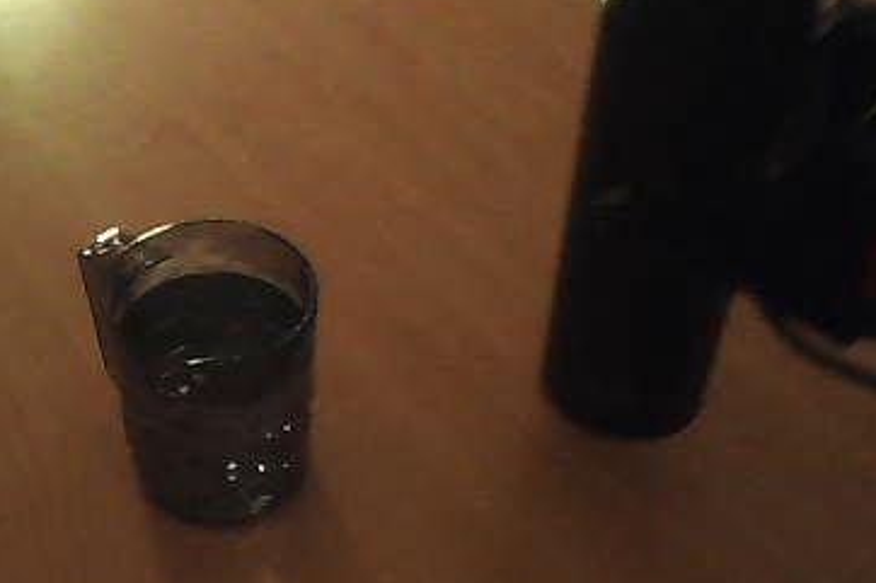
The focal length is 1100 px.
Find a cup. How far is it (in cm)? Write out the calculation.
Position in the image: (199, 303)
Opposite edges: (185, 222), (258, 515)
Size in pixels = √((258 - 185)² + (515 - 222)²) = 302 px
Physical size ≈ 12.0 cm
Depth = focal length · physical size / size in pixels = 1100 · 12.0 / 302 = 43.7 cm
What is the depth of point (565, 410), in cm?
45.0
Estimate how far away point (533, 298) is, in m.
0.54
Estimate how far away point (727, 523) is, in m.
0.45
